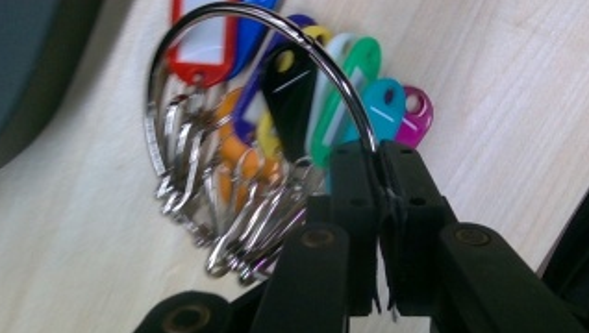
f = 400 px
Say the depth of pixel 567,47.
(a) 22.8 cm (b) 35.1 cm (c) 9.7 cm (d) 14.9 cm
d
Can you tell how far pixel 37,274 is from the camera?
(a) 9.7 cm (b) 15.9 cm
b
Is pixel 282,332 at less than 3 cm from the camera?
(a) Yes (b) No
b
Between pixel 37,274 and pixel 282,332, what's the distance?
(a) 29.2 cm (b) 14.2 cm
b
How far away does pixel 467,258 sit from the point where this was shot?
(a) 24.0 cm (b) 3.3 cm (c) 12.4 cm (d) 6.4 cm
d
